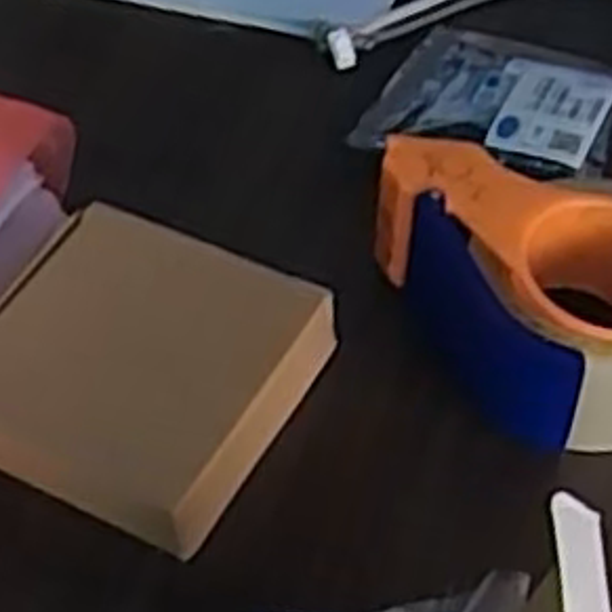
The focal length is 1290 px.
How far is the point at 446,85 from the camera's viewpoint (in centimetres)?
71.3

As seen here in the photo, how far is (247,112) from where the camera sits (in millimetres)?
740

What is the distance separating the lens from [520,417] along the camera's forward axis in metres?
0.541

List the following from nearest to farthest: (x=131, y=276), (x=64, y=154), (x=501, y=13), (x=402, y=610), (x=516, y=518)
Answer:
(x=402, y=610)
(x=516, y=518)
(x=131, y=276)
(x=64, y=154)
(x=501, y=13)

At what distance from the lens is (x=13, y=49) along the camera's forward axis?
77.6 centimetres

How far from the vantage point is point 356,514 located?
1.822 ft

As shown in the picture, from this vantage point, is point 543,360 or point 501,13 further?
point 501,13

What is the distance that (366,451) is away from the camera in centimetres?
56.9

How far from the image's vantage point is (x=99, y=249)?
594 millimetres

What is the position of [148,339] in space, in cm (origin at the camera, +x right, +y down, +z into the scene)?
(-6.8, 1.5, 55.3)

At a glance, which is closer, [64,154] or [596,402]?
[596,402]

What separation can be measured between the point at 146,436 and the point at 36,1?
37.7 centimetres

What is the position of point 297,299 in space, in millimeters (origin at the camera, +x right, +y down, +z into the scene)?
(-4, -3, 561)

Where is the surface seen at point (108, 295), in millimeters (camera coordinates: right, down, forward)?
(-89, -5, 573)

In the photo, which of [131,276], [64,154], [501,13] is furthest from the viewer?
[501,13]

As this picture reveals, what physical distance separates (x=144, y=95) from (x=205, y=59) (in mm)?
43

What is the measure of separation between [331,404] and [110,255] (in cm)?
12.2

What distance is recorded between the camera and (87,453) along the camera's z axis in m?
0.517

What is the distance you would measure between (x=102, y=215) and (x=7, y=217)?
0.059m

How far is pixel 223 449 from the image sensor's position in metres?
0.516

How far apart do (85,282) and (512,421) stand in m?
0.198

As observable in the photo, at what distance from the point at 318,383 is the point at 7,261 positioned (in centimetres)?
17.0
